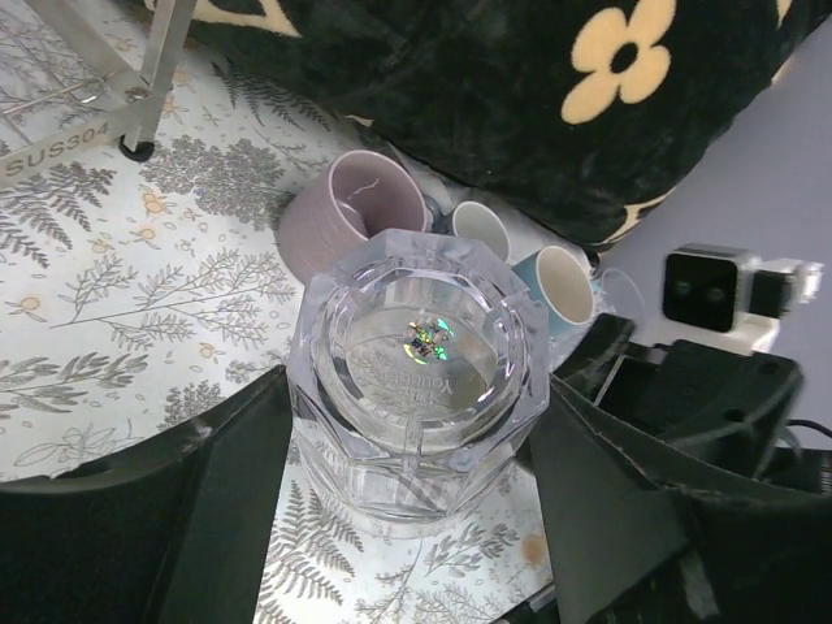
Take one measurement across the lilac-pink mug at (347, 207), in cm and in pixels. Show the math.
Actual size ~ 12.2 cm
Endpoints: (277, 239), (411, 179)
Size in pixels = sqrt((411 - 277)**2 + (239 - 179)**2) = 147 px
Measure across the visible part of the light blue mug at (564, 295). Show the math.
Actual size ~ 8.1 cm
Endpoints: (539, 251), (581, 325)
Size in pixels = sqrt((581 - 539)**2 + (325 - 251)**2) = 85 px
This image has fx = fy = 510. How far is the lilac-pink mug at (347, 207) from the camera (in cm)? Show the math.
Depth = focal length * actual size / size in pixels = 510 * 12.2 / 147 = 42.3 cm
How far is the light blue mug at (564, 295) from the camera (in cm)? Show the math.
Depth = focal length * actual size / size in pixels = 510 * 8.1 / 85 = 48.6 cm
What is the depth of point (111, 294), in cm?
33.6
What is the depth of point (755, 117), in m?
0.60
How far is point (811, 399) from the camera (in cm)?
58.3
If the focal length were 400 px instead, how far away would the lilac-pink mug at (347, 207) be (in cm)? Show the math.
Depth = focal length * actual size / size in pixels = 400 * 12.2 / 147 = 33.2 cm
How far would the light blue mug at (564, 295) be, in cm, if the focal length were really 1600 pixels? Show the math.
Depth = focal length * actual size / size in pixels = 1600 * 8.1 / 85 = 152.5 cm
